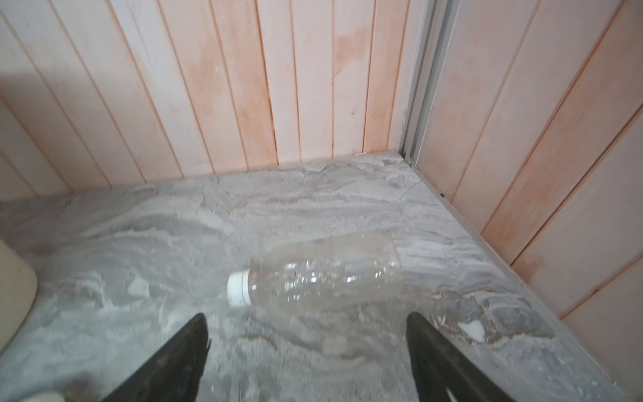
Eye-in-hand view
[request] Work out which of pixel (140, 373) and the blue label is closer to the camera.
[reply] Not in frame
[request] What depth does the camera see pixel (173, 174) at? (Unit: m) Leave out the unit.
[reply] 0.469
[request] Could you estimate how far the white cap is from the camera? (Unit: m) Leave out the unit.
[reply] 0.210
